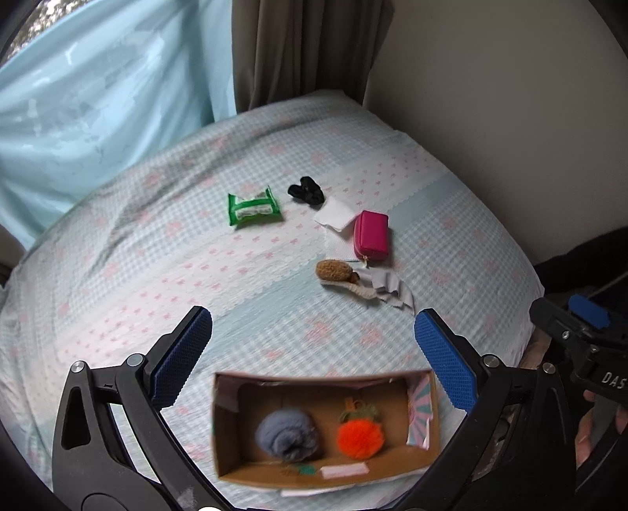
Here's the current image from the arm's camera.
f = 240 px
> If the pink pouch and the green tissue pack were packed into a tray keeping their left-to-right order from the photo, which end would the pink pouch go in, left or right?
right
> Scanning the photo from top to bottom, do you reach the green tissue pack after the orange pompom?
no
